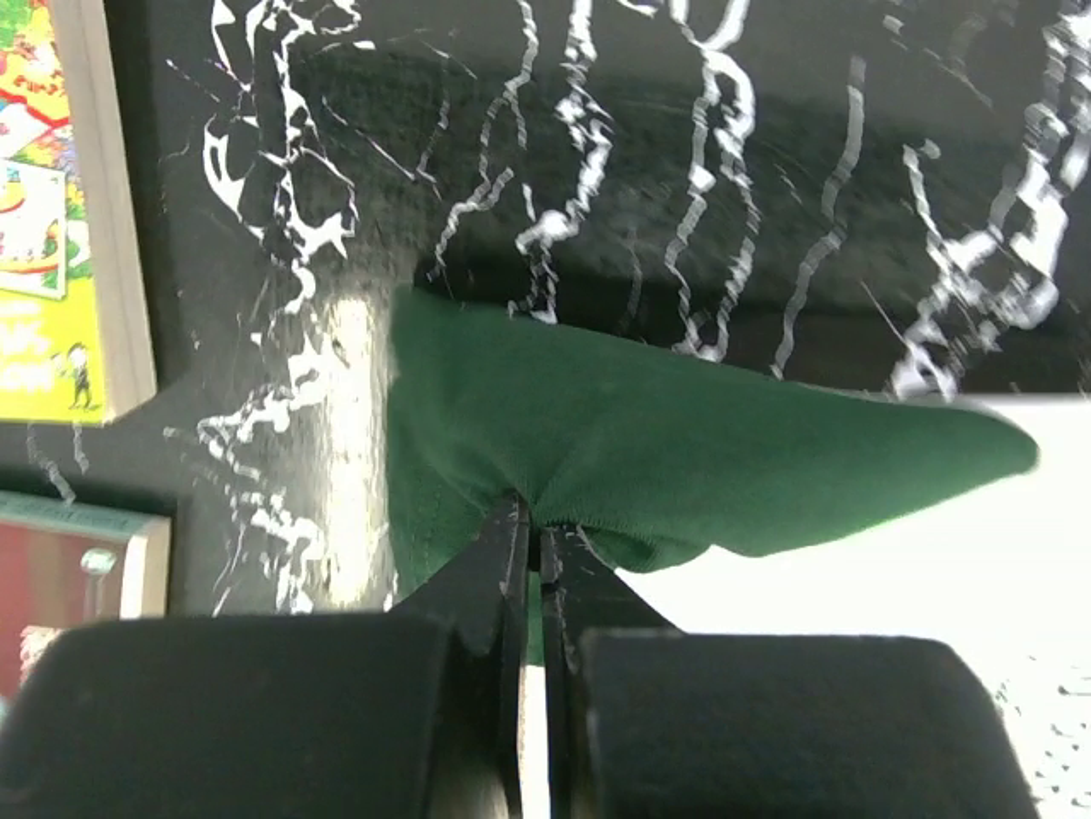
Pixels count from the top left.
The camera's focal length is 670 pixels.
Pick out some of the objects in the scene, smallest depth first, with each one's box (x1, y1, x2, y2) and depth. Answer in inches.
- yellow book: [0, 0, 155, 425], 8.4 in
- red book: [0, 491, 169, 720], 9.7 in

